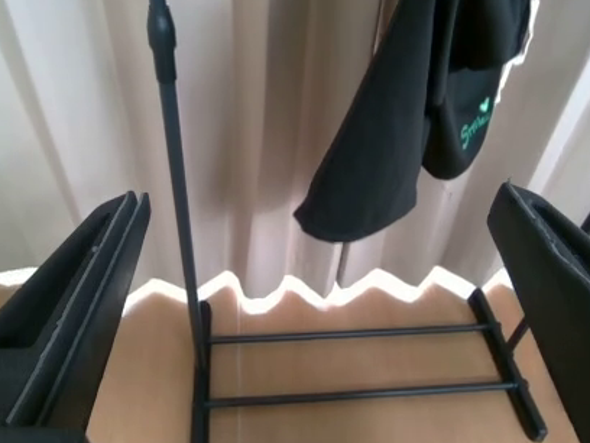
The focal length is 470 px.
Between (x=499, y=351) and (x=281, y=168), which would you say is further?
(x=499, y=351)

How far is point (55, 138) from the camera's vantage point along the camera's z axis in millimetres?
946

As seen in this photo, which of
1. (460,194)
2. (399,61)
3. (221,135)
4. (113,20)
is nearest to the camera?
(399,61)

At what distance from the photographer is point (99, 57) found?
844mm

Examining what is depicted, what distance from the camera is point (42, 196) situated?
1076mm

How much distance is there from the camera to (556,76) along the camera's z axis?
937mm

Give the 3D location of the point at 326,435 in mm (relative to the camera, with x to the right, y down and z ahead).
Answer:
(69, 479, 1062)

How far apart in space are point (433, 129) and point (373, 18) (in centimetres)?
23.5

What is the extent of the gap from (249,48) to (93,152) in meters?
0.401

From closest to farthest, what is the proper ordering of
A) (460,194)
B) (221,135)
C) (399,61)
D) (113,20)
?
(399,61), (113,20), (221,135), (460,194)

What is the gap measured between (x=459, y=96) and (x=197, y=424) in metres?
0.849

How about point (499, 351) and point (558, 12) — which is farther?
point (499, 351)

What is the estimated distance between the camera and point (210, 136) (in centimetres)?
96.9

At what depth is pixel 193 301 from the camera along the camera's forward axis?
0.938 metres

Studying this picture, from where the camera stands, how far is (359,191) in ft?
1.818

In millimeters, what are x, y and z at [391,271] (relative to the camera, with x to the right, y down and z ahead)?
(273, 142, 1362)

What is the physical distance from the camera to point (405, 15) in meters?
0.423

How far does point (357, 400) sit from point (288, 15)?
853 millimetres

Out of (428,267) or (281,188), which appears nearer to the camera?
(281,188)

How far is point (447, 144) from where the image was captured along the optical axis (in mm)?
769

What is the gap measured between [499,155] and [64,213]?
3.380 feet

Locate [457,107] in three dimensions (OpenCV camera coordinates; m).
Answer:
(0.255, -0.180, 0.754)

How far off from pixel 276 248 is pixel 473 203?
0.513 meters
